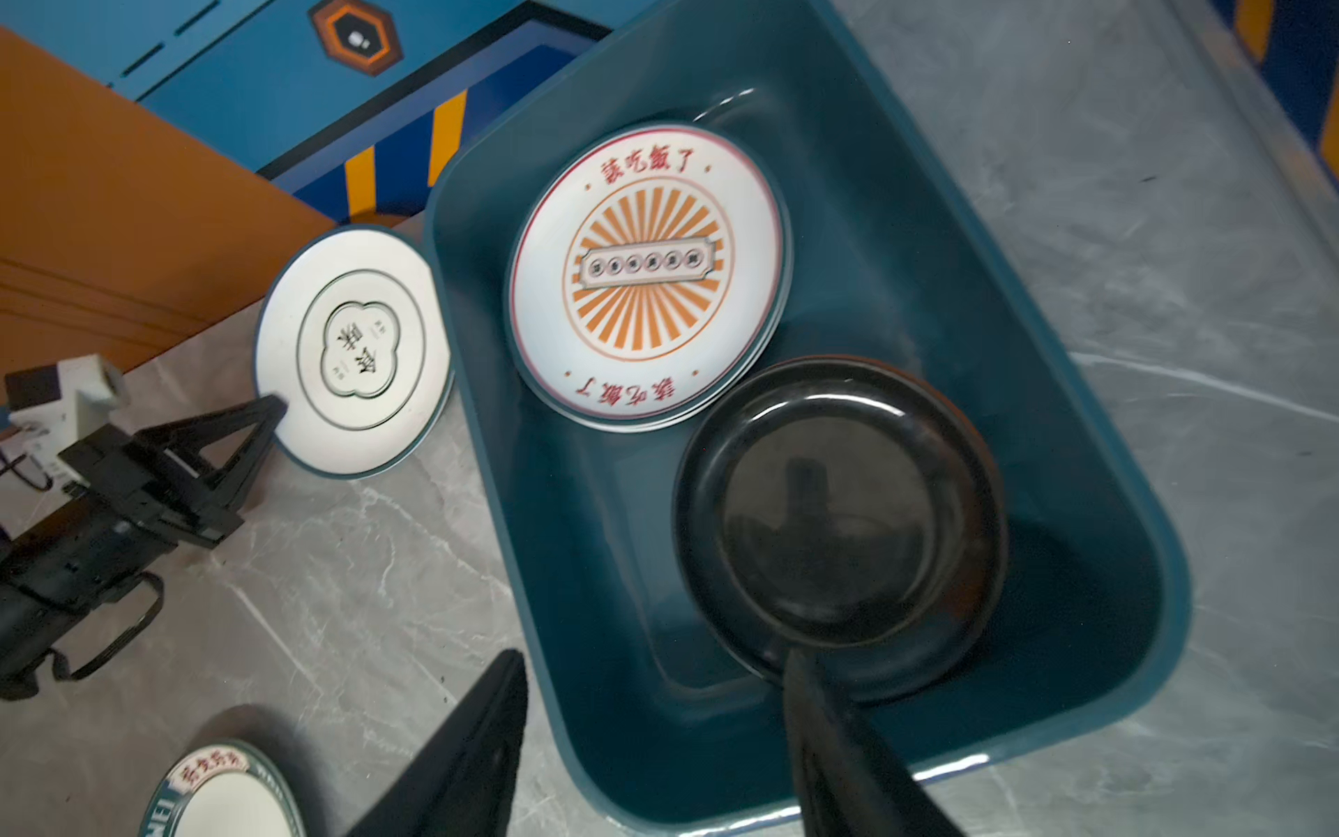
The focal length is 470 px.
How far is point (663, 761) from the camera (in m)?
0.230
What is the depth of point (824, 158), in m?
0.278
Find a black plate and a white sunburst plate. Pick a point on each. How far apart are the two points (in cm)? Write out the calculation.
Black plate: at (839, 501), depth ≈ 23.5 cm
White sunburst plate: at (648, 283), depth ≈ 29.1 cm
Difference across the image ≈ 15.0 cm
Depth difference = 29.1 - 23.5 = 5.6 cm
Straight-line distance = sqrt(difference across the image^2 + depth difference^2) = sqrt(15.0^2 + 5.6^2) = 16.0 cm
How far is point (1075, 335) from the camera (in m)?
0.236
